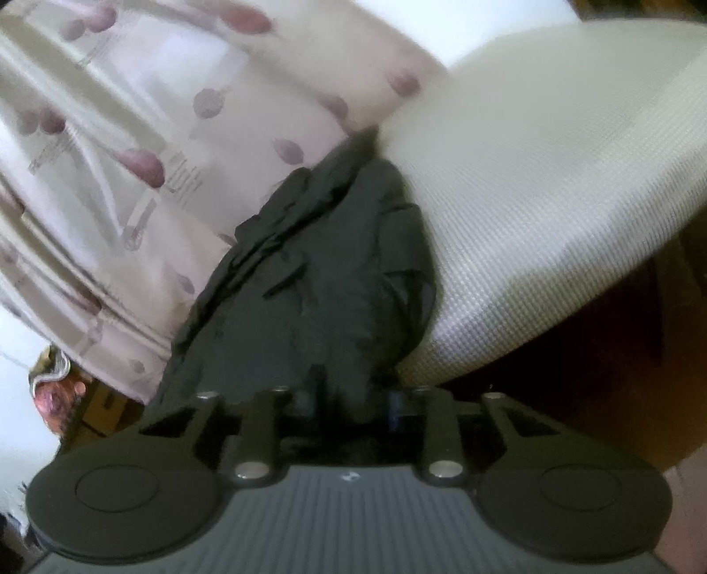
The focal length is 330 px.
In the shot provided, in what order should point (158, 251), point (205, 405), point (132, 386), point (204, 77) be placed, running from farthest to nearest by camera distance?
point (132, 386), point (158, 251), point (204, 77), point (205, 405)

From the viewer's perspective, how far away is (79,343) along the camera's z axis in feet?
3.190

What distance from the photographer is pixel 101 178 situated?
0.633m

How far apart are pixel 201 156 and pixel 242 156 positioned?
0.297 feet

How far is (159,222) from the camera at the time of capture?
28.08 inches

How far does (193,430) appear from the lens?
6.7cm

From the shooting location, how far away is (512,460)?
0.183 ft

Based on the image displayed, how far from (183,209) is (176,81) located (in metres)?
0.293

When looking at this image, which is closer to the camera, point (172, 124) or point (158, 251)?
point (172, 124)

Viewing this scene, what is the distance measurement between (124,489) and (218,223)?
2.404 feet

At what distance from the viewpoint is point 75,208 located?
2.200 ft

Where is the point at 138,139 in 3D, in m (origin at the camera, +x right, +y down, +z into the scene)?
(-0.455, -0.338, 0.536)

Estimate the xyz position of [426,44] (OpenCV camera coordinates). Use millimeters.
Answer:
(146, -504, 501)

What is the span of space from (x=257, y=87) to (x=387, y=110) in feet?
0.852

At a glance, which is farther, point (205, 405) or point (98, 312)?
point (98, 312)

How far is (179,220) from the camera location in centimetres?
70.6

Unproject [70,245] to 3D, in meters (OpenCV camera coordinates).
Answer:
(-0.846, -0.158, 0.715)

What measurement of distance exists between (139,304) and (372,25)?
0.918 meters

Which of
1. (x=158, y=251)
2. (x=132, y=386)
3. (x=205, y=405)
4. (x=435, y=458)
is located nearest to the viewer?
(x=435, y=458)

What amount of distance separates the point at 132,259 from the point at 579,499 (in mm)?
982

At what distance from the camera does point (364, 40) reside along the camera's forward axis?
0.494m

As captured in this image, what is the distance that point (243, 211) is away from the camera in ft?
2.240
